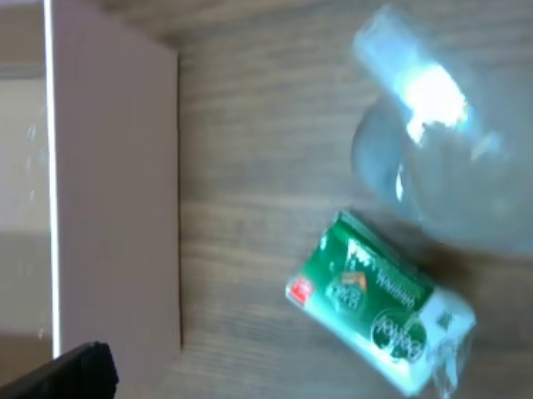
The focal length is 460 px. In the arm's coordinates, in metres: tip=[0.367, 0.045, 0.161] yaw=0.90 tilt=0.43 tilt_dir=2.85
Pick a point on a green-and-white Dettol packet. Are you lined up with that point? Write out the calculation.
Green-and-white Dettol packet: pixel (405, 321)
Where the gripper would land: (375, 262)
Error right in the image ≈ 0.016 m
Error up in the image ≈ -0.030 m
Image right, in the arm's axes = (cos(yaw), sin(yaw)) = (cos(0.90), sin(0.90)) = (0.622, 0.783)
Image up, in the arm's axes = (-sin(yaw), cos(yaw)) = (-0.783, 0.622)
Move = error right · image right + error up · image up = 0.016 · (0.622, 0.783) + (-0.030) · (-0.783, 0.622) = (0.033, -0.006) m
Target = tip + move = (0.367, 0.045) + (0.033, -0.006) = (0.400, 0.039) m
Distance to move = √(0.033² + (-0.006)²) = 0.034 m
Lined up (within 0.02 m)? 0.034 ≥ 0.02, so no
